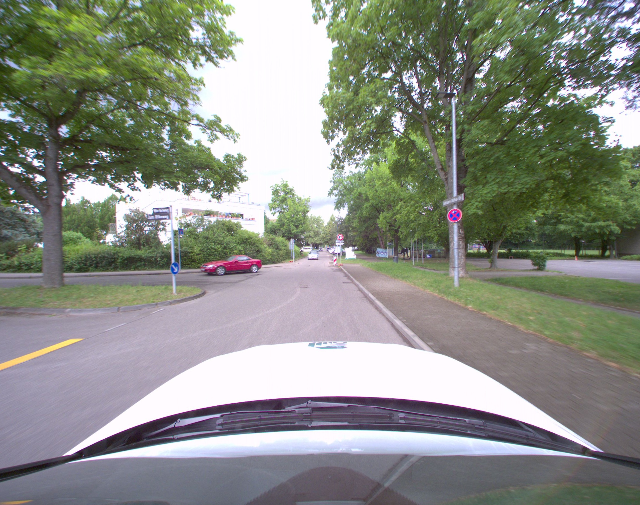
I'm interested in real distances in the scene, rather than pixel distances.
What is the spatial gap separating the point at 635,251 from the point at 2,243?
6029 cm

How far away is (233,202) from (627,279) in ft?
134

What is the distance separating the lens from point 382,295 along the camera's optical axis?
760cm

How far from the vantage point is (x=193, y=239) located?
61.4 ft

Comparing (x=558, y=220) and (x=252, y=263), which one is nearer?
(x=252, y=263)

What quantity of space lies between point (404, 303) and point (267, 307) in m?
3.65

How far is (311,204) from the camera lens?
51.8 metres

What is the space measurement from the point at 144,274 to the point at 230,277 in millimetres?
5816

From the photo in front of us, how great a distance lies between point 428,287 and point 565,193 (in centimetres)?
924

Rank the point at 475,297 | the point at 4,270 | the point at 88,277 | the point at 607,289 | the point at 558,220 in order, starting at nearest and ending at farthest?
the point at 475,297 → the point at 607,289 → the point at 88,277 → the point at 4,270 → the point at 558,220

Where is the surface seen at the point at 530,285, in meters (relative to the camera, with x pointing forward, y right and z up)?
(12.37, 10.62, -1.77)

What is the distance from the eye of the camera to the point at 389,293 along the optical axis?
7745mm

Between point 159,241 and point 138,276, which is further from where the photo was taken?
point 159,241

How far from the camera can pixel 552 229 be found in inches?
1517

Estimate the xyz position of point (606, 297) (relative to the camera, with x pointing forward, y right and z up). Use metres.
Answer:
(9.17, 10.80, -1.77)

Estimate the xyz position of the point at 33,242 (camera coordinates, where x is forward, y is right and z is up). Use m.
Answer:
(16.77, -20.39, 0.58)

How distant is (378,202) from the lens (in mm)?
32556

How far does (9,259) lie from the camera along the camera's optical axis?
15856 mm

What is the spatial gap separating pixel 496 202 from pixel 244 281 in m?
15.2

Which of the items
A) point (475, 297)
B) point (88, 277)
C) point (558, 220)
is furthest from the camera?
point (558, 220)

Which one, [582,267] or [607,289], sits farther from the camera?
[582,267]

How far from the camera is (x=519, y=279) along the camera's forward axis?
14089 millimetres

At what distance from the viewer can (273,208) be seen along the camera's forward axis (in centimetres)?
5110
